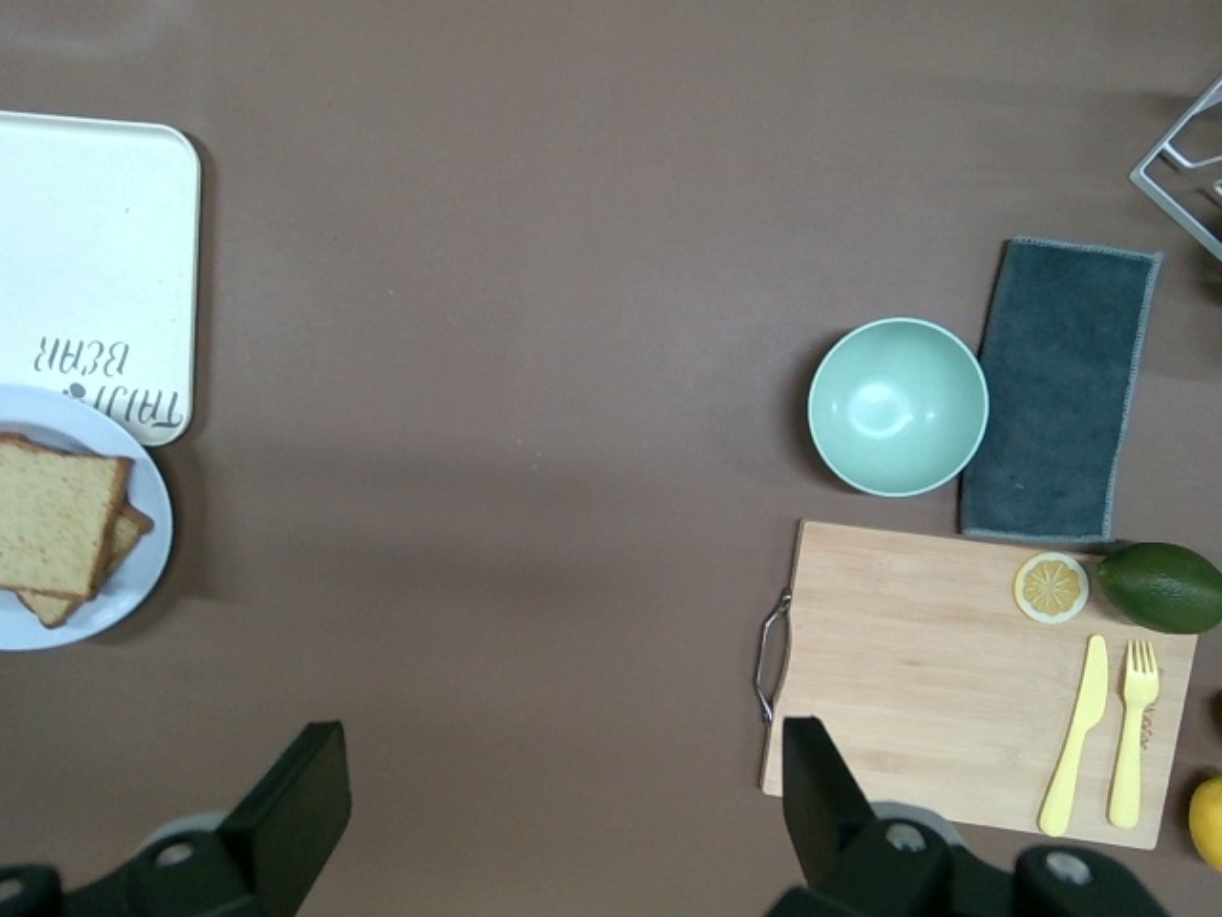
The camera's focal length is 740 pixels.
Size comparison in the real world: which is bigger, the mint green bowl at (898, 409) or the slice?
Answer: the mint green bowl
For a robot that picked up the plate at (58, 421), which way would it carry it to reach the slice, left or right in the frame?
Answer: right
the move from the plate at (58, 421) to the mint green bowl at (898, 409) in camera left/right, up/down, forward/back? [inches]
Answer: right 27.9 in, up 0.3 in and back 1.7 in
